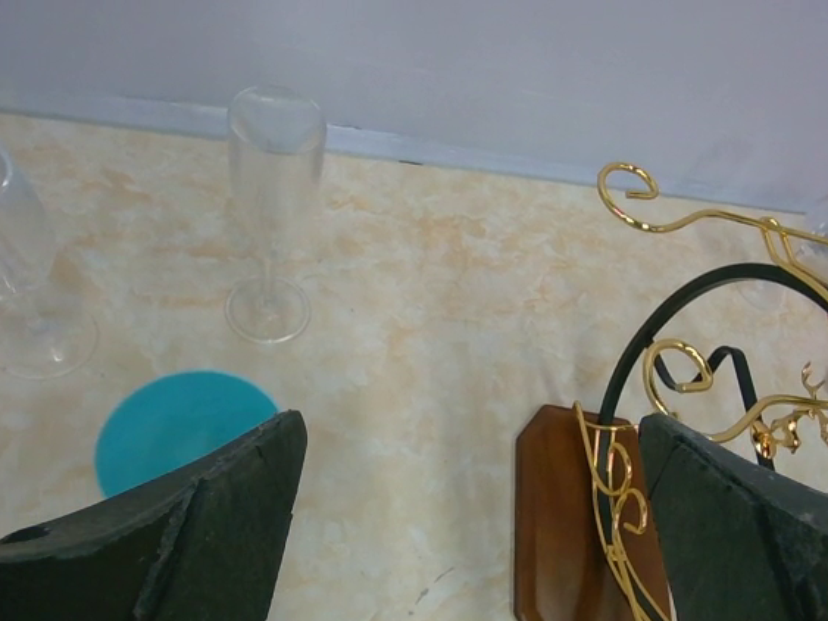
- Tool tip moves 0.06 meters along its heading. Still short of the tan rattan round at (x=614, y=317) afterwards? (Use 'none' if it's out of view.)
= none
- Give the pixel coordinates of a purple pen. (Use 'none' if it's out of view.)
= none
